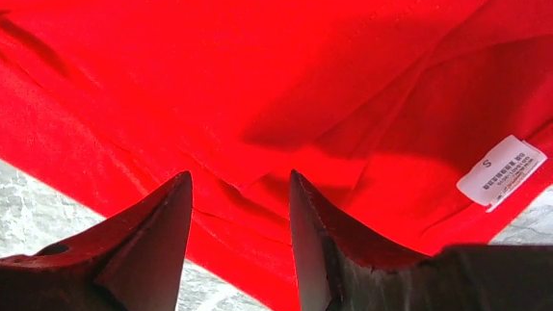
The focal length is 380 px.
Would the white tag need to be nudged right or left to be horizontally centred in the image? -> left
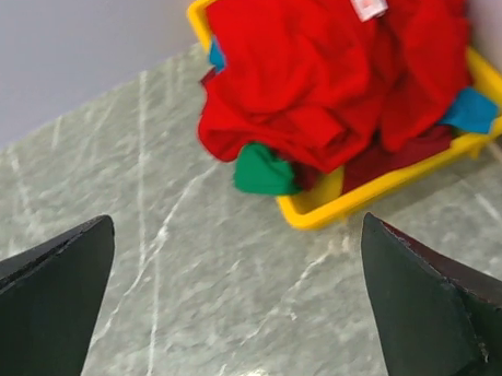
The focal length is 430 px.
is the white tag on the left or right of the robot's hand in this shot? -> right
